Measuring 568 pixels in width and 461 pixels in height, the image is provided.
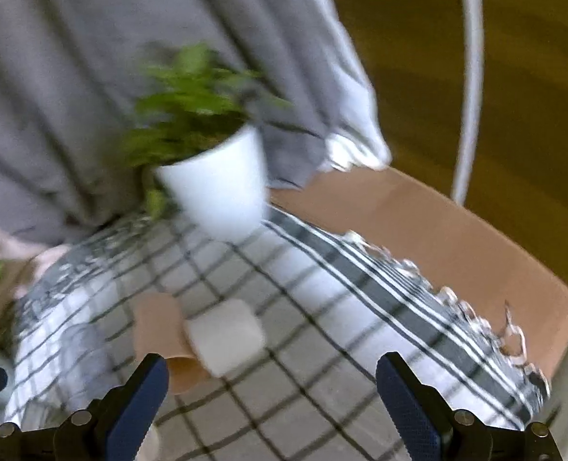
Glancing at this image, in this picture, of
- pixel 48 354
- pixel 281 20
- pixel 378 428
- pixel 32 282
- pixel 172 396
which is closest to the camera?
pixel 378 428

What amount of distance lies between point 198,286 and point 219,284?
0.104 feet

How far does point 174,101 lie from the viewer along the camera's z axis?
28.2 cm

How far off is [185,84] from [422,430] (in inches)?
12.75

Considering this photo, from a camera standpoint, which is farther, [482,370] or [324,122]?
[324,122]

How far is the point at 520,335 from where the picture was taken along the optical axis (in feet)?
0.797

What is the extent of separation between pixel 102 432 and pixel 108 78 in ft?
1.684

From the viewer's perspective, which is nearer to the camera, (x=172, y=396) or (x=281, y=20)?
(x=172, y=396)

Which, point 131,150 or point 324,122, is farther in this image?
point 324,122

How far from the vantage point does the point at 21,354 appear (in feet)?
1.191

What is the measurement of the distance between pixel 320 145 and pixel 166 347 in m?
0.359

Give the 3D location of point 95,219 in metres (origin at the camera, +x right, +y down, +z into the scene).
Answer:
(-0.344, -0.031, 0.473)

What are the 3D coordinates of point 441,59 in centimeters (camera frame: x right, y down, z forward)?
(19.7, -22.4, 29.3)

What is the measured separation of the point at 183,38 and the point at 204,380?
17.25 inches

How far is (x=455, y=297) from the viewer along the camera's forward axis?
29.6cm

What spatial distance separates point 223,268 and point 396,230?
243mm

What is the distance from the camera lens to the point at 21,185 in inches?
13.10

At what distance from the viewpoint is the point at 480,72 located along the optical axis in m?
0.259

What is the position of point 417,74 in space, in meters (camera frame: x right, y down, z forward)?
(0.181, -0.221, 0.340)

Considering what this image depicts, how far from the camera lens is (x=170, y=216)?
0.514 metres

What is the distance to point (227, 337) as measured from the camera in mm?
266

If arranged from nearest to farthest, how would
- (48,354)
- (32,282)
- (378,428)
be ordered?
(378,428)
(48,354)
(32,282)

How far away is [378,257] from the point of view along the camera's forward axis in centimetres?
35.9
